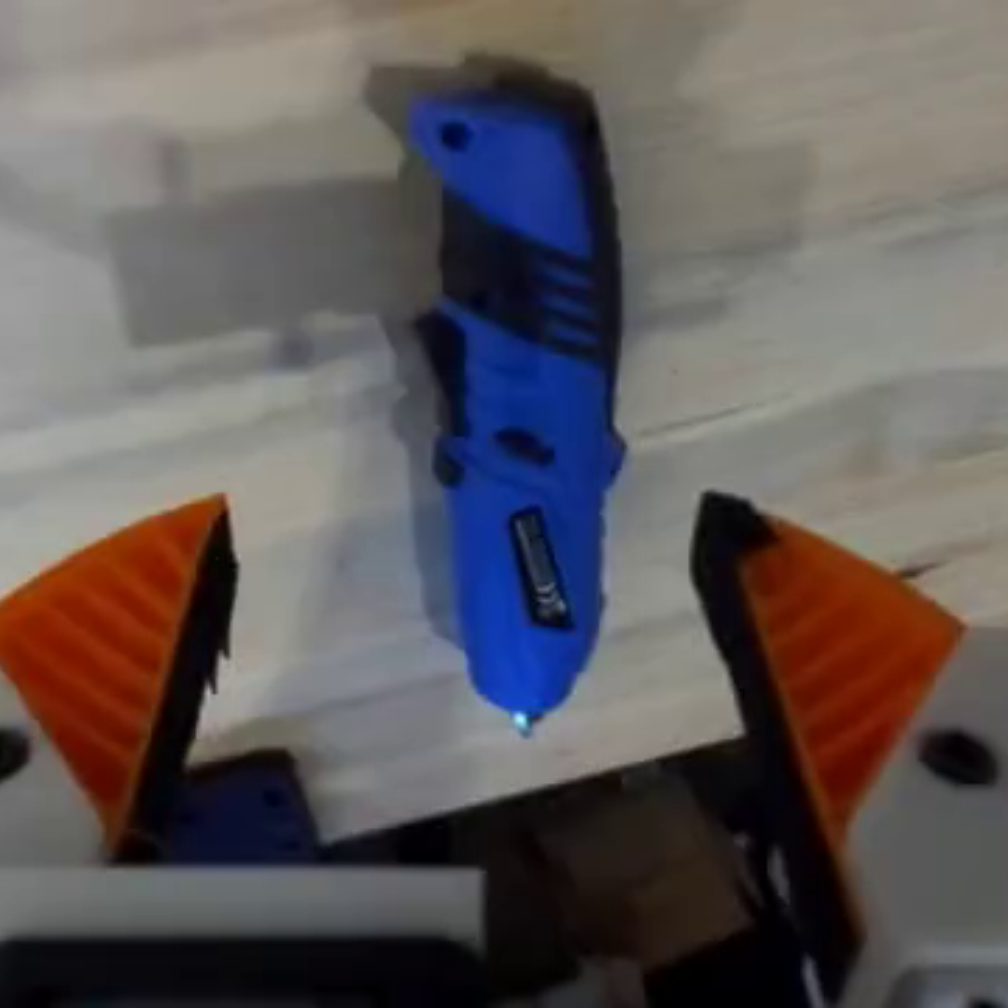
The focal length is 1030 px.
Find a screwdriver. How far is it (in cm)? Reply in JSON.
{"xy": [513, 396], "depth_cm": 26.2}
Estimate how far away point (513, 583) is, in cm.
29.5
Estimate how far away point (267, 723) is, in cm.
36.8
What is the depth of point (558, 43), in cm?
24.8
